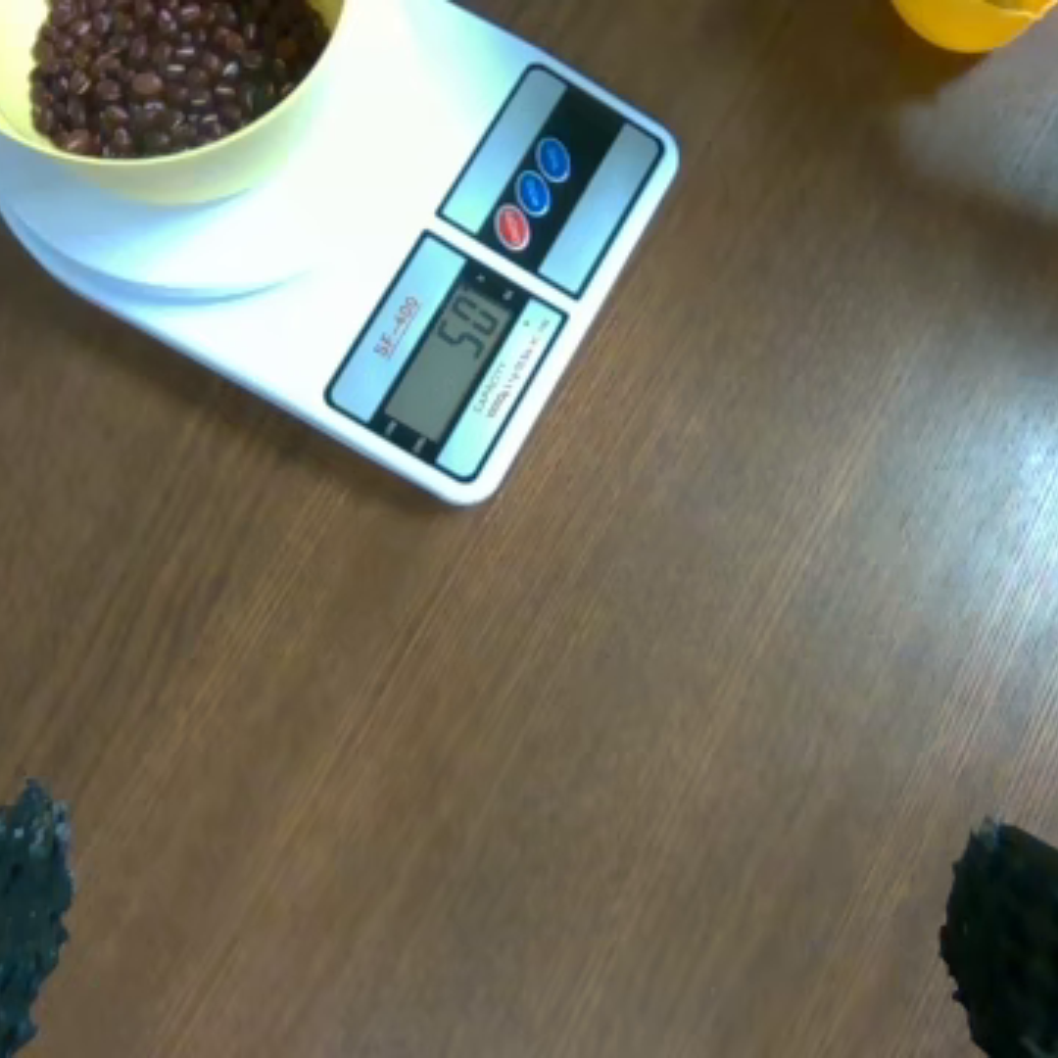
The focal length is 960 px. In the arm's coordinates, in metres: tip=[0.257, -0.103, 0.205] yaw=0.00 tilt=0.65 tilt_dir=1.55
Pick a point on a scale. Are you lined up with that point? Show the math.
Scale: at (383, 289)
Where the gripper would land if lowered vertically: (508, 763)
Gap right in the picture ≈ -0.044 m
Gap up in the picture ≈ 0.151 m
Picture right, in the arm's axes = (cos(yaw), sin(yaw)) = (cos(0.00), sin(0.00)) = (1.000, 0.000)
Picture up, in the arm's axes = (-sin(yaw), cos(yaw)) = (0.000, 1.000)
Move = gap right × picture right + gap up × picture up = -0.044 × (1.000, 0.000) + 0.151 × (0.000, 1.000) = (-0.044, 0.151) m
Target = tip + move = (0.257, -0.103) + (-0.044, 0.151) = (0.213, 0.048) m
Distance to move = √((-0.044)² + 0.151²) = 0.157 m
Lined up (within 0.02 m)? 0.157 ≥ 0.02, so no
